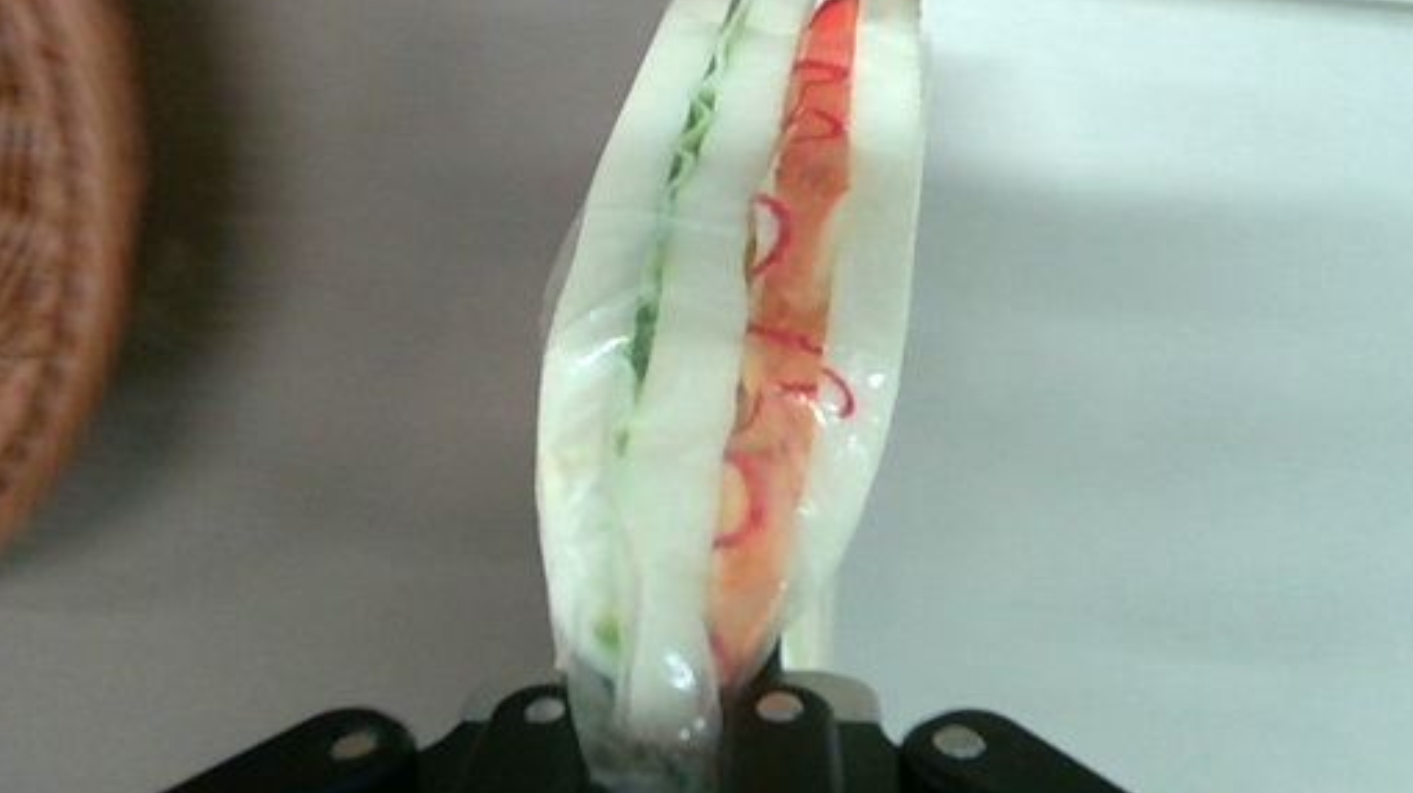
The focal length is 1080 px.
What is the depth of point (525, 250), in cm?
29.5
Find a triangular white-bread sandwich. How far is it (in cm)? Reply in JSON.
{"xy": [727, 406], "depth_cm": 14.0}
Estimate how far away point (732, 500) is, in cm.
13.5
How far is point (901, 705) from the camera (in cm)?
32.2
